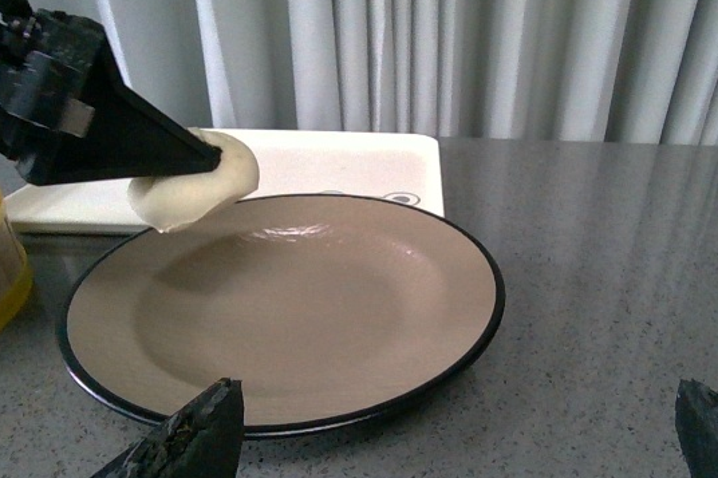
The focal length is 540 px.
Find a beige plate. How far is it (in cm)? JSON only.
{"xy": [340, 303], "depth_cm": 32.4}
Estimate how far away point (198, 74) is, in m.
0.70
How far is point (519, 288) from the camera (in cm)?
37.8
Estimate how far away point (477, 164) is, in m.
0.62
